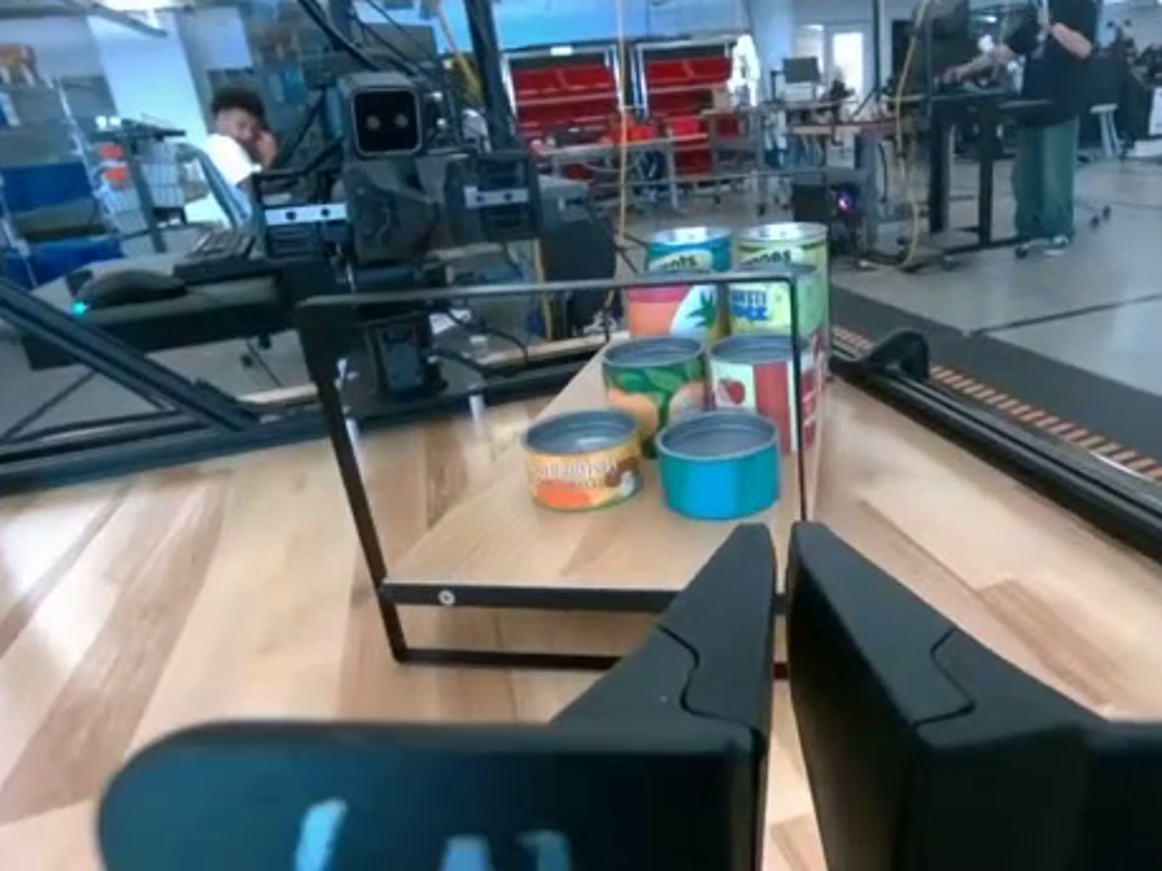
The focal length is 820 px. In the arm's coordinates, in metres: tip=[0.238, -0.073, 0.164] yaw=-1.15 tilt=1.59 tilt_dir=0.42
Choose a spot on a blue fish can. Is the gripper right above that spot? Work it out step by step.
Blue fish can: pixel (716, 445)
Where the gripper would land: below the image
Gap right in the image ≈ -0.016 m
Gap up in the image ≈ 0.304 m
Image right, in the arm's axes = (cos(yaw), sin(yaw)) = (cos(-1.15), sin(-1.15)) = (0.408, -0.913)
Image up, in the arm's axes = (-sin(yaw), cos(yaw)) = (0.913, 0.408)
Move = gap right × image right + gap up × image up = -0.016 × (0.408, -0.913) + 0.304 × (0.913, 0.408) = (0.271, 0.139) m
Target = tip + move = (0.238, -0.073) + (0.271, 0.139) = (0.509, 0.066) m
Distance to move = √(0.271² + 0.139²) = 0.305 m
Lined up (within 0.02 m)? 0.305 ≥ 0.02, so no
